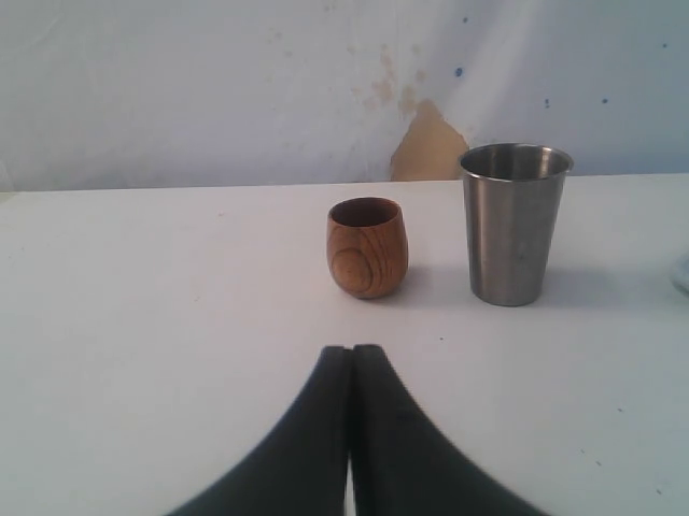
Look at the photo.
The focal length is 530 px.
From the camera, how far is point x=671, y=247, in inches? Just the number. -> 20.1
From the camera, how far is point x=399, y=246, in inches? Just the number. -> 17.5
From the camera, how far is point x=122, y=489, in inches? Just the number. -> 12.2
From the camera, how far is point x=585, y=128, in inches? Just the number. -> 27.5
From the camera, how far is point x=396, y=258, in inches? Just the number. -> 17.5
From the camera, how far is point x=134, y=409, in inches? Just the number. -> 14.5
